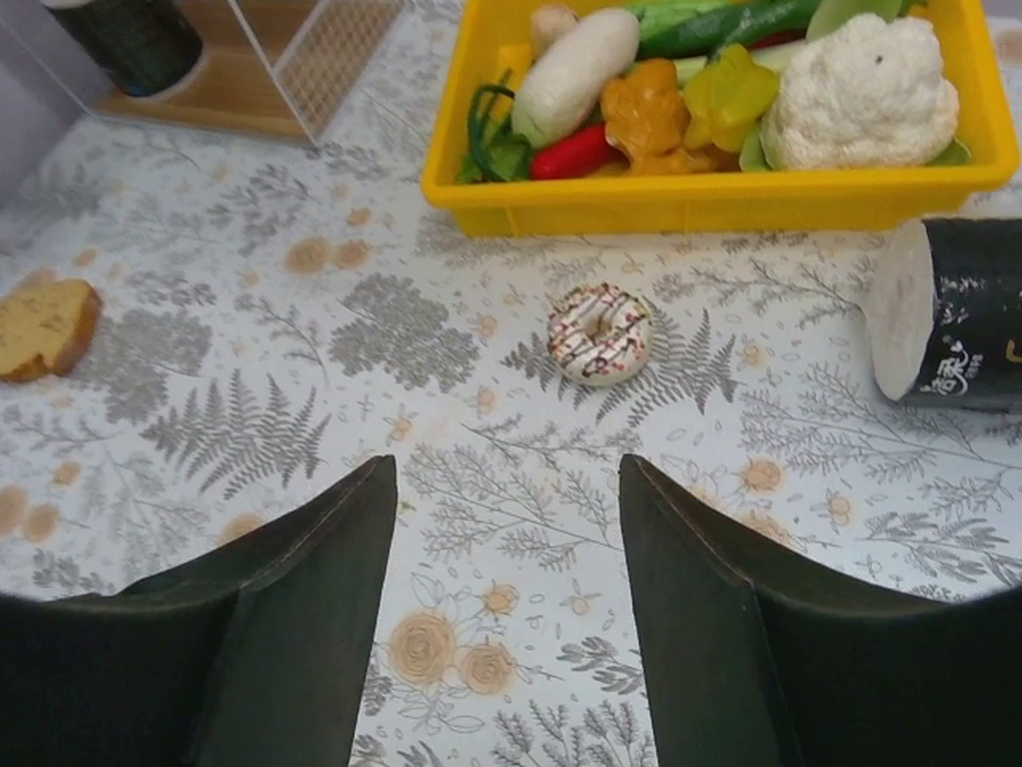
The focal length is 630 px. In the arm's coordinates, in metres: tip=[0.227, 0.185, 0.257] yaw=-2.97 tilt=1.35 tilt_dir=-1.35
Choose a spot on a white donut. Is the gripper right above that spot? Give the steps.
White donut: at (601, 326)
Spot straight below the gripper: (601, 612)
Error right in the image ≈ 0.013 m
Error up in the image ≈ 0.169 m
Image right, in the arm's axes = (cos(yaw), sin(yaw)) = (cos(-2.97), sin(-2.97)) = (-0.985, -0.171)
Image up, in the arm's axes = (-sin(yaw), cos(yaw)) = (0.171, -0.985)
Move = error right × image right + error up × image up = 0.013 × (-0.985, -0.171) + 0.169 × (0.171, -0.985) = (0.016, -0.169) m
Goal = tip + move = (0.227, 0.185) + (0.016, -0.169) = (0.243, 0.016) m
Length of the move = √(0.016² + (-0.169)²) = 0.170 m
Lined up (within 0.02 m)? 0.170 ≥ 0.02, so no
